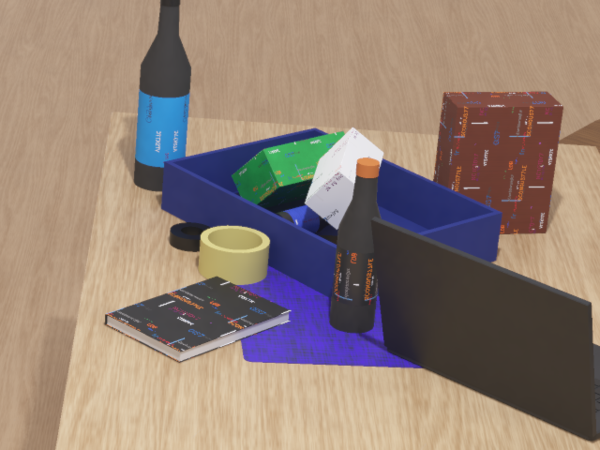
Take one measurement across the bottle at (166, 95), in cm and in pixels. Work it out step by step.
Actual size ≈ 7.4 cm
Opposite edges: (138, 94), (188, 97)
Size in the image = √((188 − 138)² + (97 − 94)²) = 50 px
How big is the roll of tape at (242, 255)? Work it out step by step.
Actual size ≈ 9.3 cm
Opposite edges: (200, 252), (267, 257)
Size in the image = √((267 − 200)² + (257 − 252)²) = 67 px
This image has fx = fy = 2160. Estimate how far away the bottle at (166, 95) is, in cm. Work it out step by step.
Depth = focal length × actual size / size in the image = 2160 × 7.4 / 50 = 319.7 cm
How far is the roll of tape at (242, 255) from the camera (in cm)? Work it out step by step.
Depth = focal length × actual size / size in the image = 2160 × 9.3 / 67 = 299.8 cm
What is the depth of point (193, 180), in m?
3.12
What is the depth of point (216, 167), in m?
3.23
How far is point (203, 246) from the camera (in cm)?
296.5
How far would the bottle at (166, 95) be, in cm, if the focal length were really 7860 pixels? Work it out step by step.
Depth = focal length × actual size / size in the image = 7860 × 7.4 / 50 = 1163.3 cm
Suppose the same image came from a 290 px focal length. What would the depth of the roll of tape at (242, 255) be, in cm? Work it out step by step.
Depth = focal length × actual size / size in the image = 290 × 9.3 / 67 = 40.3 cm
